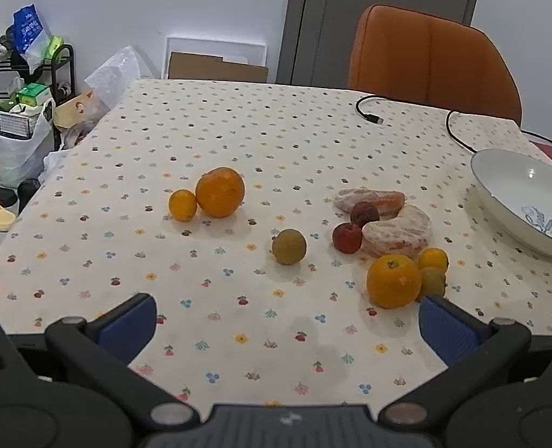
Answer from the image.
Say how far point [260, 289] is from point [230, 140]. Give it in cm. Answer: 22.5 cm.
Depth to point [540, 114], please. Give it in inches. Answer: 46.7 in.
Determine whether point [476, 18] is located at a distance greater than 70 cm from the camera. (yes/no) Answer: Yes.
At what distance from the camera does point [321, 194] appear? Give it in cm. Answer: 38.5 cm.
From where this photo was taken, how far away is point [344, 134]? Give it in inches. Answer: 19.6 in.
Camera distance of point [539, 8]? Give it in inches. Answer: 43.5 in.
